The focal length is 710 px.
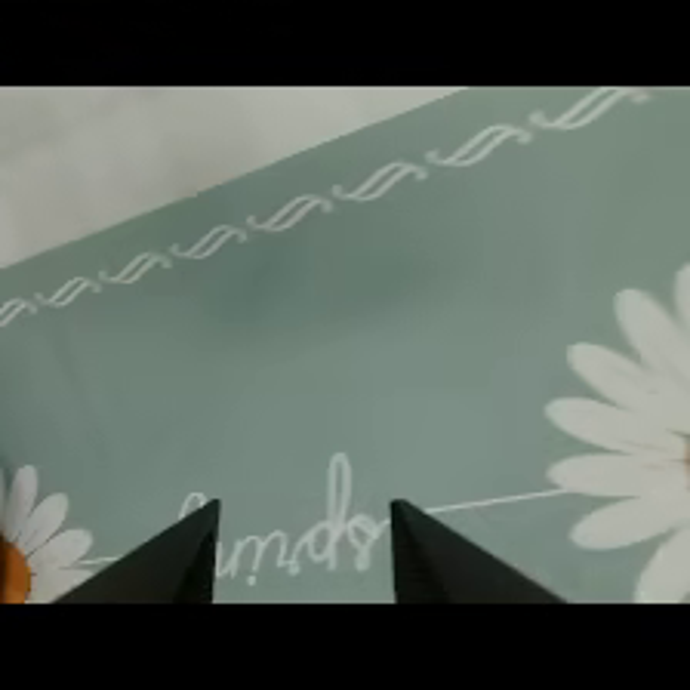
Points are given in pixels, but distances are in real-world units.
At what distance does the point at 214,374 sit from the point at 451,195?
0.115 metres

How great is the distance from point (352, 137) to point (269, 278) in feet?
0.198

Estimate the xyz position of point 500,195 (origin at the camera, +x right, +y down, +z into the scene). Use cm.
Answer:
(6.8, -6.4, 24.0)

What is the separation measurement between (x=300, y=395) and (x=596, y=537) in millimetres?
117

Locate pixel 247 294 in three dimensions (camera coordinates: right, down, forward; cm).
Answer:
(-2.0, -3.5, 27.7)

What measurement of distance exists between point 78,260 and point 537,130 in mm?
188

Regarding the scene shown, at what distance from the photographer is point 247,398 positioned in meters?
0.283

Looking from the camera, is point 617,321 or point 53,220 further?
point 53,220

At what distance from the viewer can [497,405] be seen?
0.817ft

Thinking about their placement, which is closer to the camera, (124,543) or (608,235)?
(608,235)

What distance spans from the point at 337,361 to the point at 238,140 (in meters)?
0.093

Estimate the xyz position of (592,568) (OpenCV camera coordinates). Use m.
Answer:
(0.101, 0.064, 0.245)

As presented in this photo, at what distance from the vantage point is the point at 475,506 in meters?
0.257

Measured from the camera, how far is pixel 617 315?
0.232m

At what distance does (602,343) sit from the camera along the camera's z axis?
0.235m

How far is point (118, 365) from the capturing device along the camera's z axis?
0.302 meters

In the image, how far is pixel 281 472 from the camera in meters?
0.283

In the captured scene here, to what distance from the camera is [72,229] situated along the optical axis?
300 millimetres

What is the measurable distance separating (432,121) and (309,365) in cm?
9.8

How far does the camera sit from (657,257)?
226mm
